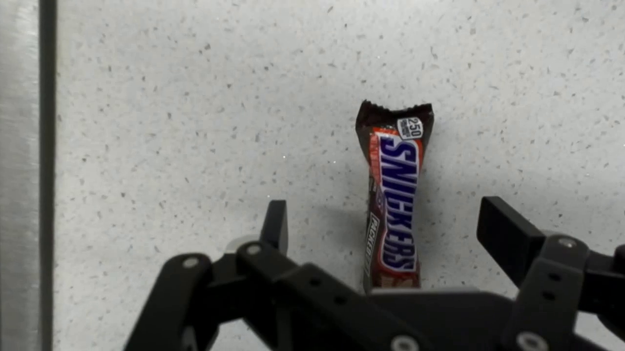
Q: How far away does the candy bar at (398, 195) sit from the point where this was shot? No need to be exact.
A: ~17 centimeters
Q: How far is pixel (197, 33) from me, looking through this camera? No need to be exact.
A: ~18 centimeters
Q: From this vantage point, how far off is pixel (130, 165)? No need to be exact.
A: ~19 centimeters
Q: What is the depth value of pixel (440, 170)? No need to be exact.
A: ~20 centimeters
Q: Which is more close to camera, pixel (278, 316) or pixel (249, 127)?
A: pixel (278, 316)
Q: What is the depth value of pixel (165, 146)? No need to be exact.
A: ~19 centimeters
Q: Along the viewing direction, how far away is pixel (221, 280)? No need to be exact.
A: ~11 centimeters
